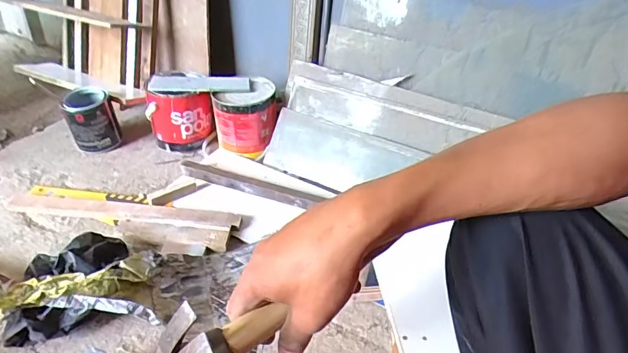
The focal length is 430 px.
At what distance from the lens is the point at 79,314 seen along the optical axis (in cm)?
62.2

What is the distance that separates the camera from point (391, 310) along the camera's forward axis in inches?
18.75

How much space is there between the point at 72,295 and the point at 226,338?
41.9 cm

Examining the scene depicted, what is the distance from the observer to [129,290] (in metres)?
0.661

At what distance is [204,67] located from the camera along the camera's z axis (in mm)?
1084

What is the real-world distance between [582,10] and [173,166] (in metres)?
0.885

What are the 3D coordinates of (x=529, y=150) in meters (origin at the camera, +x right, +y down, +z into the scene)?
(0.140, -0.017, 0.279)

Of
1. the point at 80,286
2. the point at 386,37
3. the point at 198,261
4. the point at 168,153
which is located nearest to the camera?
the point at 80,286

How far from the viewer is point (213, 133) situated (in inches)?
41.01

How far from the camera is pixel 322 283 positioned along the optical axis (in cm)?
26.9

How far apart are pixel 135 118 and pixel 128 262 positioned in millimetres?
563

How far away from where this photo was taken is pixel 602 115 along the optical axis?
11.43 inches

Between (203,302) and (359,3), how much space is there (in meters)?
0.653

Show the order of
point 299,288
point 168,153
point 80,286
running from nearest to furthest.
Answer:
point 299,288, point 80,286, point 168,153

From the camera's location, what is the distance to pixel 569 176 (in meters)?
0.280

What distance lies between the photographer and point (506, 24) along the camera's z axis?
34.16 inches

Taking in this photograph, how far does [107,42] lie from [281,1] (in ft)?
1.545

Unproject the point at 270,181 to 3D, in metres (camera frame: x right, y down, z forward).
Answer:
(-0.097, 0.012, 0.955)

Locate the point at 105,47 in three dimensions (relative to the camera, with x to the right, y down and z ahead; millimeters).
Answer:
(-539, -333, 1107)

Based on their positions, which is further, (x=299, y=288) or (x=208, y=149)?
(x=208, y=149)

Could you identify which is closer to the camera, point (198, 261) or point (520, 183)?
point (520, 183)

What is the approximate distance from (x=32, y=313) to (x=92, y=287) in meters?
0.082

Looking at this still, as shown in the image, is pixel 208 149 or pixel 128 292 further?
pixel 208 149
